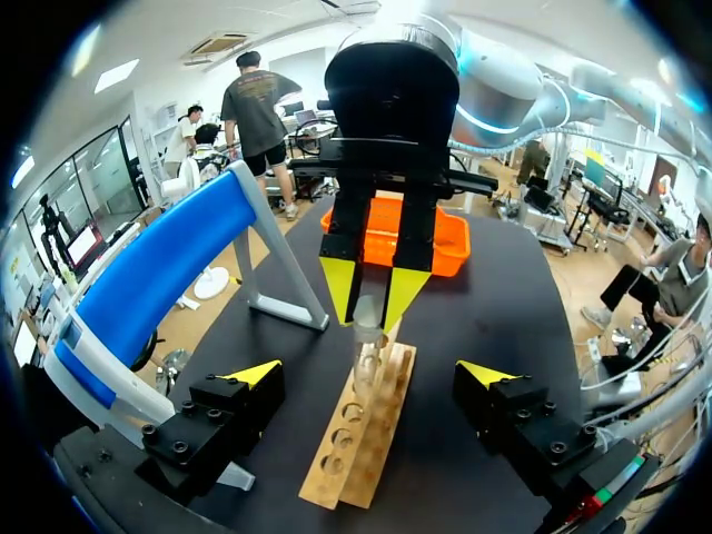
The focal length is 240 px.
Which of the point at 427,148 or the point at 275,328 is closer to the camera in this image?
the point at 427,148

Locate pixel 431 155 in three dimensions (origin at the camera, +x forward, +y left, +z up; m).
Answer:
(0.124, -0.038, 0.074)

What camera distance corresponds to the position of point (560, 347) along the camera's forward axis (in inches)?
12.47

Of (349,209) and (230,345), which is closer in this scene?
(349,209)

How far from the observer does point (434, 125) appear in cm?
10.4

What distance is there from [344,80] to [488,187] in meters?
0.10

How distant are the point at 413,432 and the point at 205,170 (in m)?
2.15

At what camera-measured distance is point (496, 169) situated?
3.46 meters

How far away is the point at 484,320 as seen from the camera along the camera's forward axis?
1.242ft

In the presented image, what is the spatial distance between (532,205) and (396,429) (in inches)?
87.99

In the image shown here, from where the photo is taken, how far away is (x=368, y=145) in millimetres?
126

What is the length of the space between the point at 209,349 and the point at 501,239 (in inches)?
28.05

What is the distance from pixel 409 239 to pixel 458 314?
1.027 feet

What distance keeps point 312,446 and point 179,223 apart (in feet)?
0.98

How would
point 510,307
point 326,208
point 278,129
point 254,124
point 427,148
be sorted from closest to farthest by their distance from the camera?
point 427,148 → point 510,307 → point 326,208 → point 254,124 → point 278,129

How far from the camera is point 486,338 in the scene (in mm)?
352

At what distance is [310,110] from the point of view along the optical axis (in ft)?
7.10

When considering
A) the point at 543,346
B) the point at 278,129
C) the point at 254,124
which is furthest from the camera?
the point at 278,129

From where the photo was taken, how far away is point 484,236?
563 millimetres

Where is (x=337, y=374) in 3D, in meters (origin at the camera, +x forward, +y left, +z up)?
(0.323, 0.042, -0.140)

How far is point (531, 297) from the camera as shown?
408 mm

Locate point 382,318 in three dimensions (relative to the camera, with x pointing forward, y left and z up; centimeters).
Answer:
(13.0, -0.9, -2.2)
